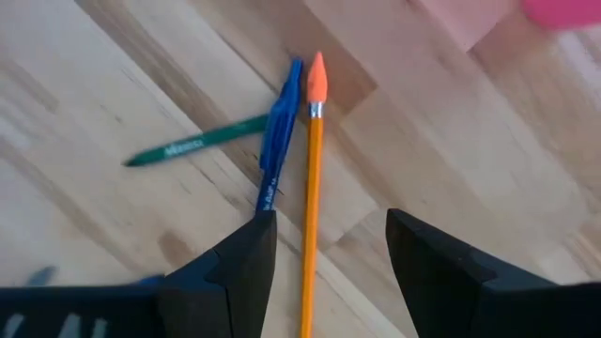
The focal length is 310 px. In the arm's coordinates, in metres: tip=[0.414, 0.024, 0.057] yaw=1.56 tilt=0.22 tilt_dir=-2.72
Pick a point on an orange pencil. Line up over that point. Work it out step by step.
Orange pencil: at (312, 196)
Spot straight below the gripper: (336, 185)
Gap right in the image ≈ -0.013 m
Gap up in the image ≈ -0.006 m
Image right, in the arm's axes = (cos(yaw), sin(yaw)) = (cos(1.56), sin(1.56)) = (0.011, 1.000)
Image up, in the arm's axes = (-sin(yaw), cos(yaw)) = (-1.000, 0.011)
Move = gap right * image right + gap up * image up = -0.013 * (0.011, 1.000) + (-0.006) * (-1.000, 0.011) = (0.006, -0.013) m
Target = tip + move = (0.414, 0.024) + (0.006, -0.013) = (0.420, 0.011) m
Distance to move = sqrt(0.006^2 + (-0.013)^2) = 0.014 m
Lined up before the move (within 0.02 m)? 0.014 < 0.02, so yes
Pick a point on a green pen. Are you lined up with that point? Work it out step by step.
Green pen: at (196, 141)
Spot straight below the gripper: (336, 185)
Gap right in the image ≈ -0.078 m
Gap up in the image ≈ 0.024 m
Image right, in the arm's axes = (cos(yaw), sin(yaw)) = (cos(1.56), sin(1.56)) = (0.011, 1.000)
Image up, in the arm's axes = (-sin(yaw), cos(yaw)) = (-1.000, 0.011)
Move = gap right * image right + gap up * image up = -0.078 * (0.011, 1.000) + 0.024 * (-1.000, 0.011) = (-0.025, -0.078) m
Target = tip + move = (0.414, 0.024) + (-0.025, -0.078) = (0.389, -0.054) m
Distance to move = sqrt((-0.025)^2 + (-0.078)^2) = 0.082 m
Lined up (within 0.02 m)? 0.082 >= 0.02, so no
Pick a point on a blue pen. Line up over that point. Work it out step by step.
Blue pen: at (280, 131)
Spot straight below the gripper: (336, 185)
Gap right in the image ≈ -0.030 m
Gap up in the image ≈ 0.030 m
Image right, in the arm's axes = (cos(yaw), sin(yaw)) = (cos(1.56), sin(1.56)) = (0.011, 1.000)
Image up, in the arm's axes = (-sin(yaw), cos(yaw)) = (-1.000, 0.011)
Move = gap right * image right + gap up * image up = -0.030 * (0.011, 1.000) + 0.030 * (-1.000, 0.011) = (-0.030, -0.030) m
Target = tip + move = (0.414, 0.024) + (-0.030, -0.030) = (0.384, -0.006) m
Distance to move = sqrt((-0.030)^2 + (-0.030)^2) = 0.042 m
Lined up before the move (within 0.02 m)? 0.042 >= 0.02, so no
